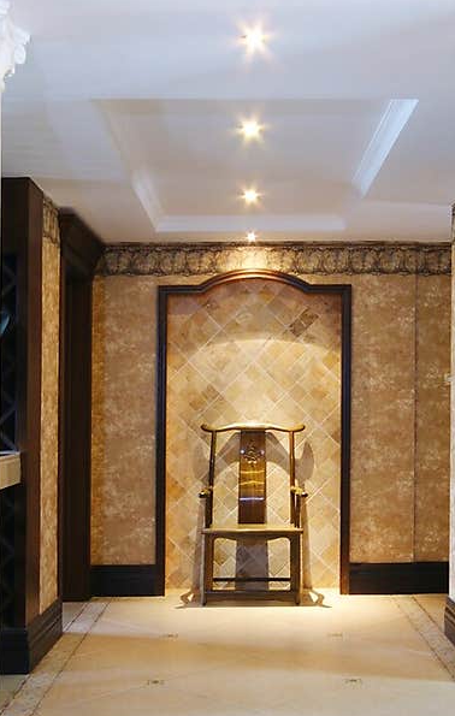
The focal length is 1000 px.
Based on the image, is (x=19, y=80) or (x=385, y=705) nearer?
(x=19, y=80)

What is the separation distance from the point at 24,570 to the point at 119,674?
2.48ft

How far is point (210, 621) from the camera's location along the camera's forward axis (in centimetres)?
646

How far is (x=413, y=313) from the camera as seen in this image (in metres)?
7.61

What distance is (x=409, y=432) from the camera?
297 inches

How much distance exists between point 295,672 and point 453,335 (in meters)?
2.26

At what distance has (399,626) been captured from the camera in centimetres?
630

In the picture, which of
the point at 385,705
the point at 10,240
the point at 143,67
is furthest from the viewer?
the point at 10,240

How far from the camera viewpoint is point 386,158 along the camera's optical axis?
509cm

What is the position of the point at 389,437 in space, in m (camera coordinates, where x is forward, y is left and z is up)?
(7.55, -1.23, -0.61)

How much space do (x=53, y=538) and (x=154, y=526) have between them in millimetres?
1512

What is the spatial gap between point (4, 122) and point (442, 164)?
2.18 metres

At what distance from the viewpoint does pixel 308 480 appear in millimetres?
7700

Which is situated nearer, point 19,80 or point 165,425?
point 19,80

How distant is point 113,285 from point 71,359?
31.1 inches

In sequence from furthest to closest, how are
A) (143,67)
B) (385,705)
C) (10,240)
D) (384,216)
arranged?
(384,216) > (10,240) > (385,705) > (143,67)

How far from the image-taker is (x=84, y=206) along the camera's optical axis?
620cm

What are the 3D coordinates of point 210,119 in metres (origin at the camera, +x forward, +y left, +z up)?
(4.89, 0.08, 1.12)

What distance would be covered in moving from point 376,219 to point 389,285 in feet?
3.06

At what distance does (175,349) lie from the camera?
7.75 m

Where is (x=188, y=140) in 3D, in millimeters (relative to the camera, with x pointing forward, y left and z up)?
(5237, 195, 1091)

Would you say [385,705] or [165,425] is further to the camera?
[165,425]

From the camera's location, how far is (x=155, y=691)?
479 cm
